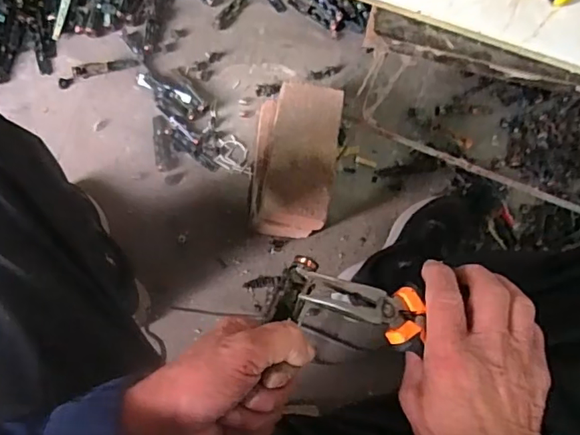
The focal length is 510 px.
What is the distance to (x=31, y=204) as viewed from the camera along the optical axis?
354 millimetres

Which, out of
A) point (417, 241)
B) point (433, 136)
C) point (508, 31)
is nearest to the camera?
point (508, 31)

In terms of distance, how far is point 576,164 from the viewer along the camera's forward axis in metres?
0.921

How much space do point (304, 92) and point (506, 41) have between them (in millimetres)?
384

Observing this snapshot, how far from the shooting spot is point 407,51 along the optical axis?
47.5 centimetres

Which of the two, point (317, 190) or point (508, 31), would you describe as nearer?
point (508, 31)

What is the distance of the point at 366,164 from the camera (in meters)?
0.895

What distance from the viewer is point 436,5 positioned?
1.538 ft

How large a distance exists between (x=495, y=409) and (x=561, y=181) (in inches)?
27.41

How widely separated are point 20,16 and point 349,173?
1.996 feet

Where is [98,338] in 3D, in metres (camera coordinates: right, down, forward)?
(-0.148, 0.093, 0.373)

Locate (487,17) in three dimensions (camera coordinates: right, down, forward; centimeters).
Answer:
(16.0, -16.4, 47.4)

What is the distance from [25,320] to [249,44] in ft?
2.339

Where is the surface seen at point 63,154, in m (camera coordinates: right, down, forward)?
(-0.377, -0.103, 0.818)

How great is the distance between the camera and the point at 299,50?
0.945 m

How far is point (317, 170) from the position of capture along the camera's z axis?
2.579 ft

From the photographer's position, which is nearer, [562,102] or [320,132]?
[320,132]

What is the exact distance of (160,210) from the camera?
2.711 feet

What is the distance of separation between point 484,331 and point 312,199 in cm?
46.2

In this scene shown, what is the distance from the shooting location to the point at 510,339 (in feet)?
1.087

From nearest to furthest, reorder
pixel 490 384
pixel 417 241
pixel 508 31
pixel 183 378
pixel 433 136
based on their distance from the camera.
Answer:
pixel 183 378, pixel 490 384, pixel 508 31, pixel 417 241, pixel 433 136

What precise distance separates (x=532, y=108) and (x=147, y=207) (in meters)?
0.663

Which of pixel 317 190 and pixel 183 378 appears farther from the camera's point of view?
pixel 317 190
